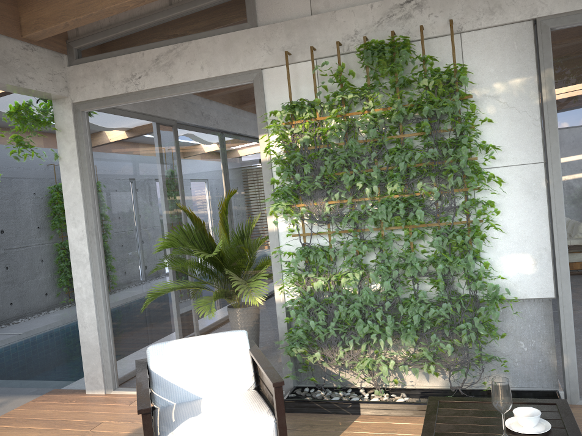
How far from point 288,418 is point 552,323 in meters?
2.01

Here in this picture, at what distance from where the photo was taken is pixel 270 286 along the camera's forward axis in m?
4.42

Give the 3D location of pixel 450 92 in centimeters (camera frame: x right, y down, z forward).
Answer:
(110, -86, 372)

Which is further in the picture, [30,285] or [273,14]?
[30,285]

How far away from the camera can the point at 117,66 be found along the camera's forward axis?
4.68 metres

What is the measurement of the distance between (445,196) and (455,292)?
71 cm

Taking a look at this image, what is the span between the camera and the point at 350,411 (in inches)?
155

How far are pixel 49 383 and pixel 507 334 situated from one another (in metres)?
4.62

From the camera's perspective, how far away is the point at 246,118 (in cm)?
439

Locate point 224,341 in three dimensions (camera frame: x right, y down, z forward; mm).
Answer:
(-442, 817, 3574)

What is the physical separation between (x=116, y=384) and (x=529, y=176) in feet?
12.9

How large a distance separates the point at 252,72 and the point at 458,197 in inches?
73.5

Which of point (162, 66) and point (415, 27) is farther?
point (162, 66)

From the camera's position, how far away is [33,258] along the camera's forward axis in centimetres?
983

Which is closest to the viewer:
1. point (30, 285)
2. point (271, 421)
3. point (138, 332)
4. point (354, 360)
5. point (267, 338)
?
point (271, 421)

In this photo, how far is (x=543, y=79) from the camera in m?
3.66

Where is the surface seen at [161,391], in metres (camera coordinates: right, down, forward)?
(-0.81, 1.08, 3.38)

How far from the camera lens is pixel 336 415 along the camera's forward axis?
394 centimetres

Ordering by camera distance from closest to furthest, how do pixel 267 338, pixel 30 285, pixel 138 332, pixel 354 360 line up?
pixel 354 360, pixel 267 338, pixel 138 332, pixel 30 285

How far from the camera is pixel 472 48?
3.80 m

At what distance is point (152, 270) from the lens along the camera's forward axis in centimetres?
476

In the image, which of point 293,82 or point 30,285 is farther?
point 30,285

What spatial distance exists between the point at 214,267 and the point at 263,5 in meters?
2.16
